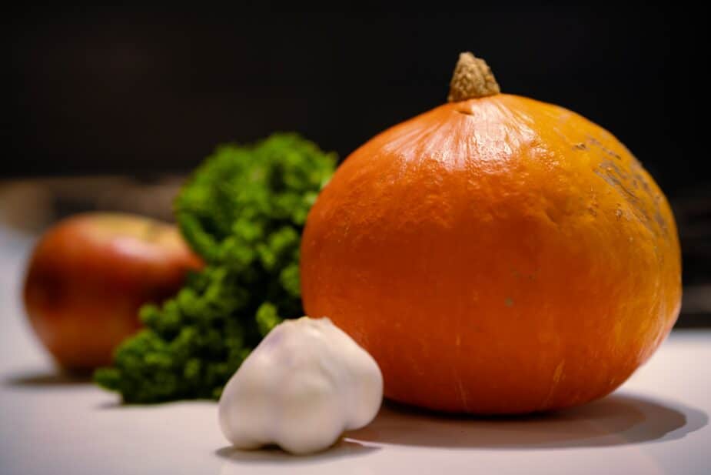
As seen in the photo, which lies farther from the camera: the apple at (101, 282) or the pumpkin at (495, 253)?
The apple.
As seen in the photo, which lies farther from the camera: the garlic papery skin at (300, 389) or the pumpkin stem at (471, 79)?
The pumpkin stem.
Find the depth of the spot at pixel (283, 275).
Around 59.3 cm.
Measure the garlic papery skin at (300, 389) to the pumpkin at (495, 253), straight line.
Around 8.8 cm.
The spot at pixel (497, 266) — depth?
Around 48.4 cm.
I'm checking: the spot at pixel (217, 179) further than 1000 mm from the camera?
Nope.
